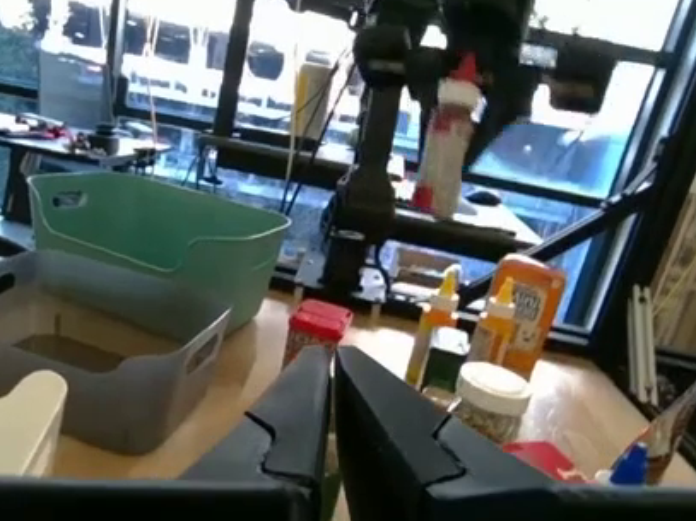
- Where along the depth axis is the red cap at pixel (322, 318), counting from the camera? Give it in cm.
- 47.4 cm.
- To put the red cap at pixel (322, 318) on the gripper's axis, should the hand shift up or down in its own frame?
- Down.
